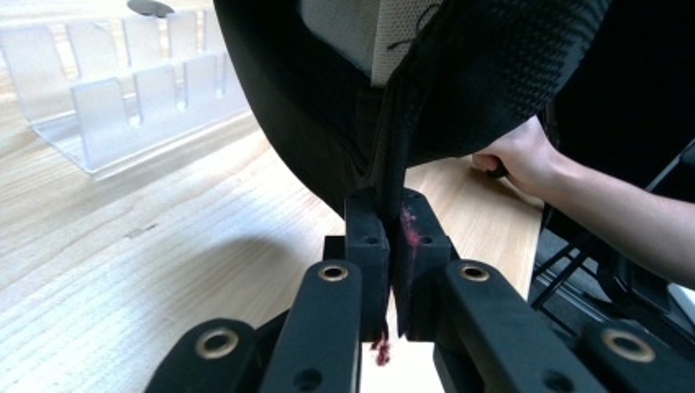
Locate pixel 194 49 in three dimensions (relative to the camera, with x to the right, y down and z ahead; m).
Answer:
(-0.146, -0.140, 0.337)

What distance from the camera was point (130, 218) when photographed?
22.8 cm

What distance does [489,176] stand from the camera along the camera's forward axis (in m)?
0.412

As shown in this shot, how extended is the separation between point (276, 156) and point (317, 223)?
0.079 meters

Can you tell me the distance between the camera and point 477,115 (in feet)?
0.271

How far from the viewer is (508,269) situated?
313 mm

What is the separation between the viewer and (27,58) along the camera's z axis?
224mm

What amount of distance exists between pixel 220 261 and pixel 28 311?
0.311 ft

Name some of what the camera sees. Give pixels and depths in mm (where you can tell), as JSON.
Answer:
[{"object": "clear plastic rack", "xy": [123, 105]}, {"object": "black fabric", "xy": [459, 81], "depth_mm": 77}]

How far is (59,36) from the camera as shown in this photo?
244 millimetres

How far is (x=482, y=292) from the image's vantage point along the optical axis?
0.066 meters

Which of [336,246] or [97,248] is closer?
[336,246]

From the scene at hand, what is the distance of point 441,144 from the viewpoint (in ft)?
0.302

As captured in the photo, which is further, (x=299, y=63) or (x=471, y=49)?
(x=299, y=63)

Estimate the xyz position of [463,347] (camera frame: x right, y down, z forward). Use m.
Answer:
(0.022, 0.029, 0.067)

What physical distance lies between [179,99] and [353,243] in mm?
245

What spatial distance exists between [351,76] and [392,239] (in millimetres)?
55

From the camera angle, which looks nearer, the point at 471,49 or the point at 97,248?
the point at 471,49
